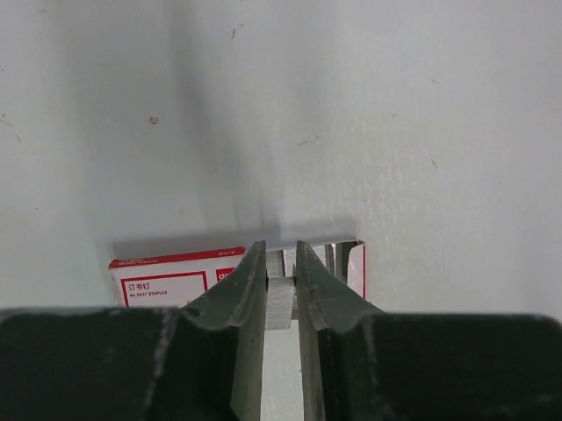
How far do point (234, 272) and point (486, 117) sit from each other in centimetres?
15.1

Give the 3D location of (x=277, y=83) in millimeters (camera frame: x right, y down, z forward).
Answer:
(-4, -62, 165)

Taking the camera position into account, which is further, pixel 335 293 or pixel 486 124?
pixel 486 124

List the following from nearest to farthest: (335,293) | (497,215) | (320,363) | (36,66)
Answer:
(320,363) < (335,293) < (36,66) < (497,215)

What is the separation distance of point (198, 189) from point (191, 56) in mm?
63

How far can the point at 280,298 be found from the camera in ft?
0.56

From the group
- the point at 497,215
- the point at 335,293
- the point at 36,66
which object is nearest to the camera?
the point at 335,293

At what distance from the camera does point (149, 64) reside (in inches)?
6.30

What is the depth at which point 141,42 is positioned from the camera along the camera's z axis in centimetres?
15.8

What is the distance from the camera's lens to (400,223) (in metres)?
0.18

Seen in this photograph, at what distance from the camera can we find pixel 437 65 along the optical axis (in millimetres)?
168

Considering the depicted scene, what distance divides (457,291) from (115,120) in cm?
20.1

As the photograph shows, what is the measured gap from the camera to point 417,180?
0.18 metres

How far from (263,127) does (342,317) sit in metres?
0.12

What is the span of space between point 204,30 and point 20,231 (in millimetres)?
135

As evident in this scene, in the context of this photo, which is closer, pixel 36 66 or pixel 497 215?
pixel 36 66

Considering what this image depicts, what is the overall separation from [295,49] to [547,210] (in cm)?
16.0

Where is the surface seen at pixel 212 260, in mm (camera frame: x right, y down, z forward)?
(-35, 23, 169)

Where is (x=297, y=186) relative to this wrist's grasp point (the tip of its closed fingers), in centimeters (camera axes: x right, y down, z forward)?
(0.7, -3.0, 2.5)

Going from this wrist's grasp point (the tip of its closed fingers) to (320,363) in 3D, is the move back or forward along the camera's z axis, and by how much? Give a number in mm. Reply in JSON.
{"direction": "back", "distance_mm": 98}

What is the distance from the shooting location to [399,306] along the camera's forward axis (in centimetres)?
19.1

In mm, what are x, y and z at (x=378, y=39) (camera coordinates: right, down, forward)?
(45, -83, 164)

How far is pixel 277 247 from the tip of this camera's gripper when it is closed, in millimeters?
30

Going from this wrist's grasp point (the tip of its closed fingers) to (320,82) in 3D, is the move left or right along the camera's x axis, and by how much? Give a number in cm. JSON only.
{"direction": "right", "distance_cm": 1.9}

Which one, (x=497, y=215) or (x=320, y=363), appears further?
(x=497, y=215)

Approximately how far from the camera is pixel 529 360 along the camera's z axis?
1.22 inches

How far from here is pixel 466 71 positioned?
16.9cm
